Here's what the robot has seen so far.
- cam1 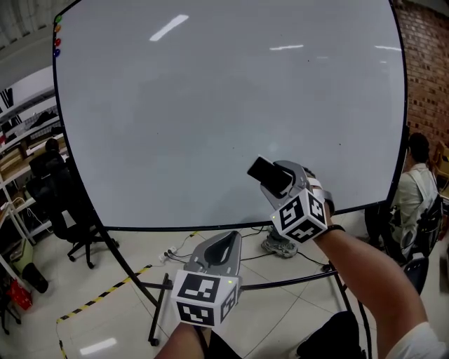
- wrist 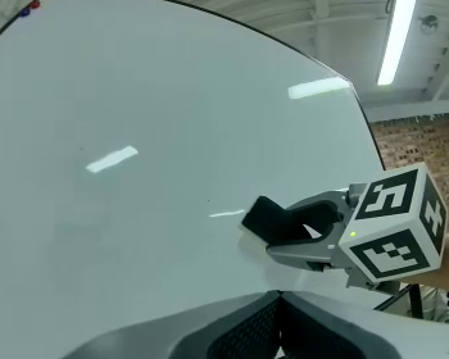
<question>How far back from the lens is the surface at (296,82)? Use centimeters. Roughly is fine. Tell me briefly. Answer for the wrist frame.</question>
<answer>Maybe 57 cm.</answer>
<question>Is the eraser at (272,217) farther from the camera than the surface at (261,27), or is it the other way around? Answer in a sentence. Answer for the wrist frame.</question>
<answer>The surface at (261,27) is further away.</answer>
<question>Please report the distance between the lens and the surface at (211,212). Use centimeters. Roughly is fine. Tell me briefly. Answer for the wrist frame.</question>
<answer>Approximately 31 cm.</answer>
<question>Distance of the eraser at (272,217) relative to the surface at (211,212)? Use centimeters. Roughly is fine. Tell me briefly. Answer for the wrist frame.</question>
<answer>Somewhere around 11 cm.</answer>
